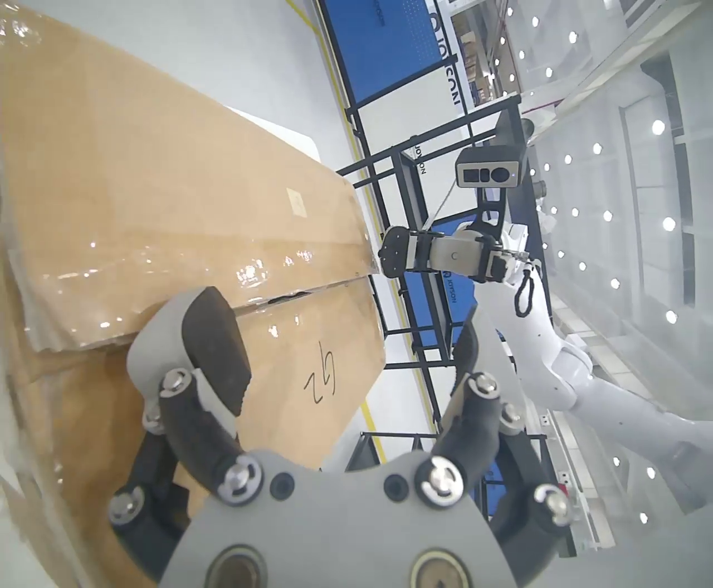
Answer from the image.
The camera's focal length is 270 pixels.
which of the box at <166, 195> and the spot at <161, 476> does the camera see from farther away
Answer in a sentence.
In terms of distance to the camera, between the box at <166, 195> and the spot at <161, 476> the larger belongs to the box at <166, 195>.
which of the spot at <274, 321> and the spot at <385, 131> does the camera see from farther away
Answer in a sentence.
In terms of distance to the camera, between the spot at <274, 321> and the spot at <385, 131> the larger belongs to the spot at <385, 131>.
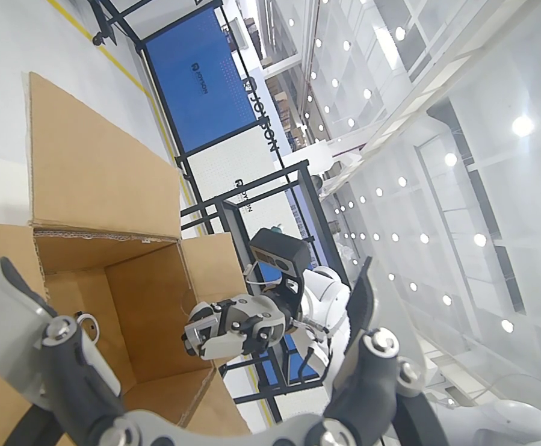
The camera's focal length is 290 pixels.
which of the box at <97, 190> and the spot at <456, 315> does the camera see from farther away
Answer in a sentence.
In terms of distance to the camera, between the box at <97, 190> and the spot at <456, 315> the larger belongs to the spot at <456, 315>.
which of the spot at <297, 170> and the spot at <188, 26> does the camera see from farther away
Answer in a sentence.
In terms of distance to the camera, between the spot at <297, 170> and the spot at <188, 26> the larger belongs to the spot at <188, 26>.
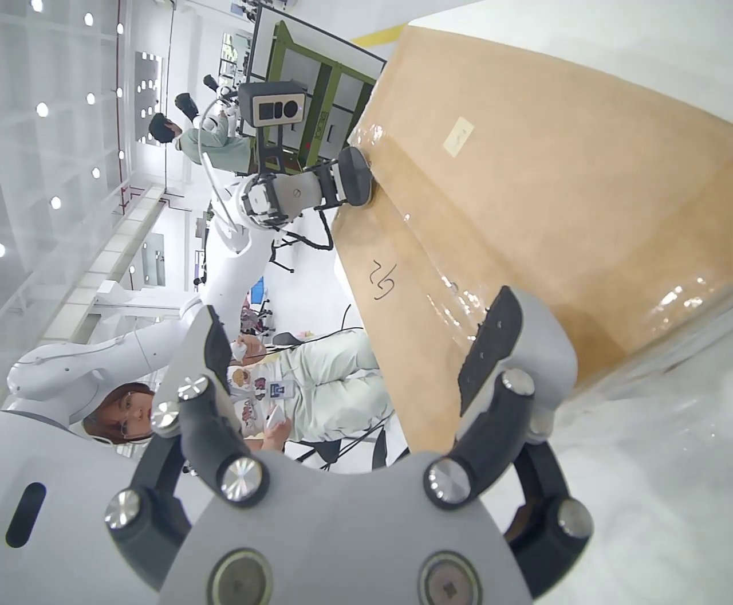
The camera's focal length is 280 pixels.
which of the spot at <460, 127> and the box at <543, 201> does the camera see from farther away
Answer in a sentence.
In terms of distance to the camera, between the spot at <460, 127> and the box at <543, 201> the larger belongs to the spot at <460, 127>.
which of the spot at <562, 443> and the spot at <172, 59> does the camera see from farther away
Answer in a sentence.
In terms of distance to the camera, between the spot at <562, 443> and the spot at <172, 59> the larger belongs to the spot at <172, 59>.
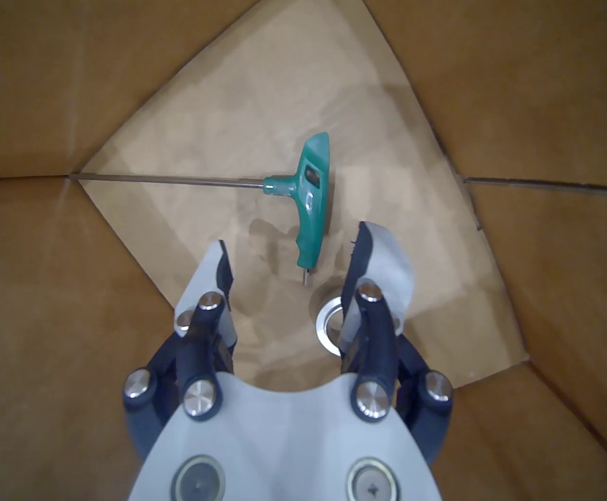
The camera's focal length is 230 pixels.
which of the spot at <427, 294> and the green hex key at <312, 198> does the camera see from farther away
Answer in a sentence.
In terms of distance to the camera, between the spot at <427, 294> and the green hex key at <312, 198> the larger belongs to the spot at <427, 294>.
which of the spot at <55, 117> and the spot at <110, 240> does the camera see from farther away
Answer in a sentence.
In terms of distance to the camera, between the spot at <55, 117> and the spot at <110, 240> the larger belongs to the spot at <110, 240>.
